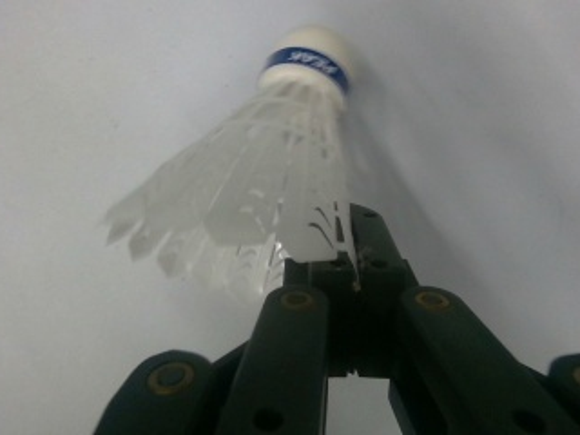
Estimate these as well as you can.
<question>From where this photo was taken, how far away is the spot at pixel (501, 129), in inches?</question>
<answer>~5.2 in</answer>
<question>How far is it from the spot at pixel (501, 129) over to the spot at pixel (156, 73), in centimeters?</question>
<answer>~12.2 cm</answer>
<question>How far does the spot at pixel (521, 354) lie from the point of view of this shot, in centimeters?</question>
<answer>~13.8 cm</answer>
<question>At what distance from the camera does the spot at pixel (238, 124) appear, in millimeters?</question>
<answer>~82 mm</answer>
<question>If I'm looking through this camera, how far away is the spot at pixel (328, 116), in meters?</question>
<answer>~0.083 m</answer>
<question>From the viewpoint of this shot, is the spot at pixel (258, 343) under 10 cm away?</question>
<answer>yep</answer>
